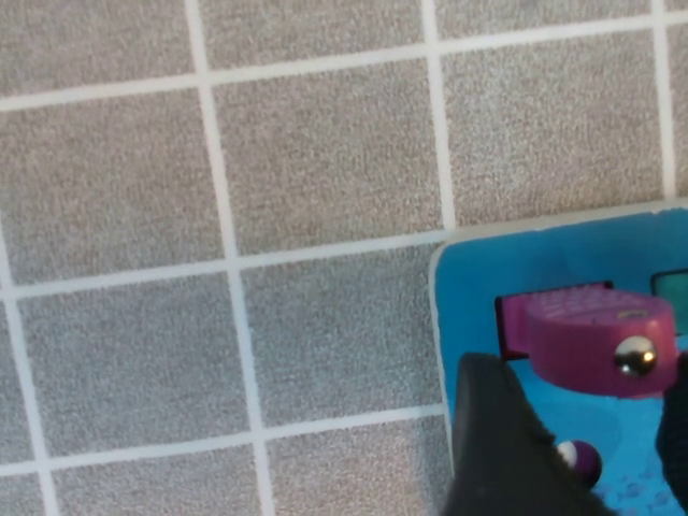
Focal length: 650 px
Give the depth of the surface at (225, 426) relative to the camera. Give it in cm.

14.2 centimeters

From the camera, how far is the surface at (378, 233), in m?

0.138 meters

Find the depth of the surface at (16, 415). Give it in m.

0.141 meters

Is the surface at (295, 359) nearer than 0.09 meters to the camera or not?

no

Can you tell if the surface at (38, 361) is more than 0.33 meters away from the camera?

no

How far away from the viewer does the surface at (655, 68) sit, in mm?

135 millimeters

